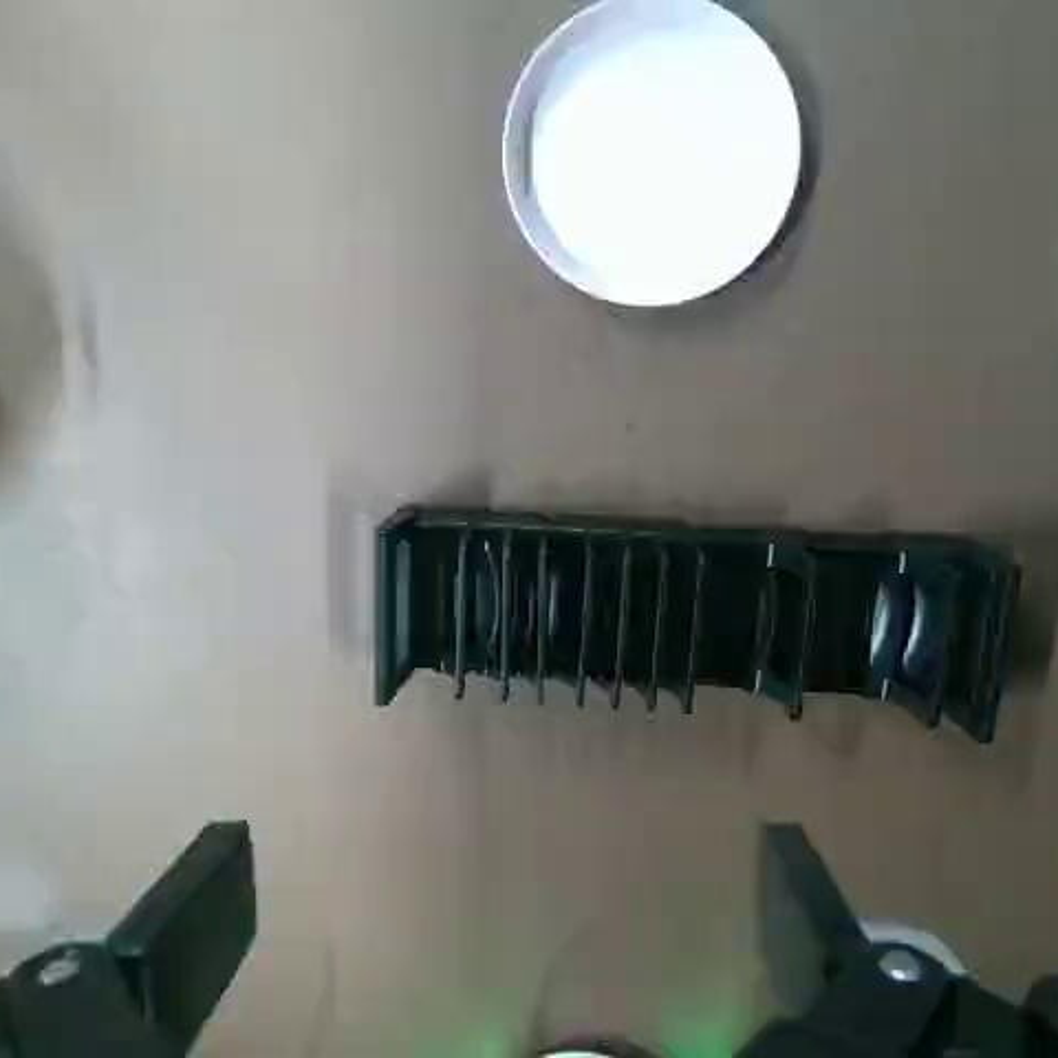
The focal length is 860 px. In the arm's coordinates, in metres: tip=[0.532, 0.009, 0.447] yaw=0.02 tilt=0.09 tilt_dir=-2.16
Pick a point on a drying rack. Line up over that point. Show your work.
Drying rack: at (688, 624)
Where the gripper would land: (581, 490)
Error right in the image ≈ 0.072 m
Error up in the image ≈ -0.085 m
Image right, in the arm's axes = (cos(yaw), sin(yaw)) = (cos(0.02), sin(0.02)) = (1.000, 0.020)
Image up, in the arm's axes = (-sin(yaw), cos(yaw)) = (-0.020, 1.000)
Move = error right × image right + error up × image up = 0.072 × (1.000, 0.020) + (-0.085) × (-0.020, 1.000) = (0.074, -0.084) m
New position = tip + move = (0.532, 0.009) + (0.074, -0.084) = (0.606, -0.075) m
Distance to move = √(0.074² + (-0.084)²) = 0.112 m
Lined up before the move (within 0.02 m)? 0.112 ≥ 0.02, so no
